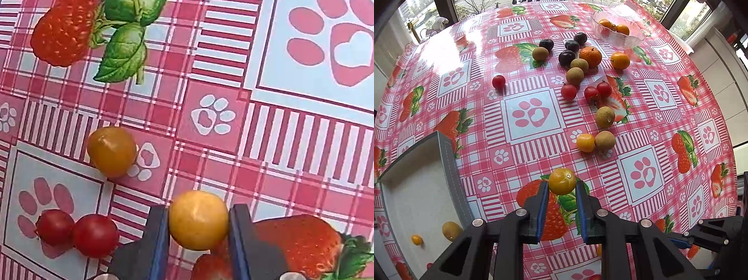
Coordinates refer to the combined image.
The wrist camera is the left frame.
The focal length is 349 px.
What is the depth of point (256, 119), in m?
0.149
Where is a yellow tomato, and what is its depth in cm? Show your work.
Position in the image: (110, 152)
Opposite edges: (105, 126), (120, 178)
Size in pixels = sqrt((120 - 105)^2 + (178 - 126)^2) = 54 px
Actual size: about 2.4 cm
Distance from the camera = focal length * actual size / size in pixels = 349 * 2.4 / 54 = 15.5 cm
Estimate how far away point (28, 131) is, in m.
0.186
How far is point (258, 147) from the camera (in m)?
0.148
